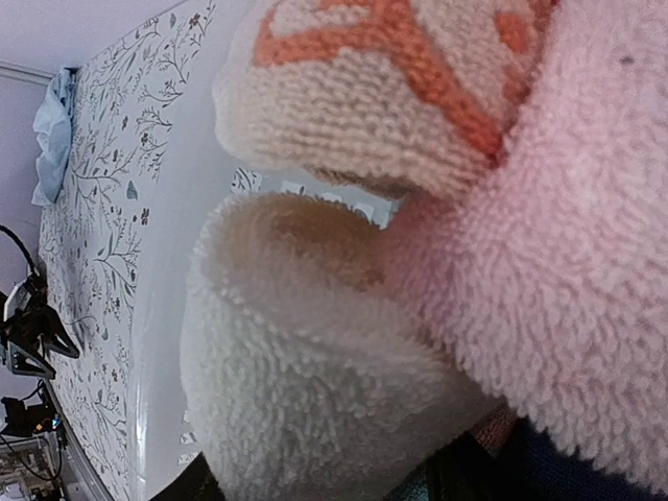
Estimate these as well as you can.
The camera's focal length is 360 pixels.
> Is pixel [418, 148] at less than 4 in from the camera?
Yes.
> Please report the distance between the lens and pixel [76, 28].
14.1 in, roughly.
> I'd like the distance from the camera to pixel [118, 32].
I'd estimate 15.1 in.
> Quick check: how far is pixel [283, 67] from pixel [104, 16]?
I get 19.5 in.
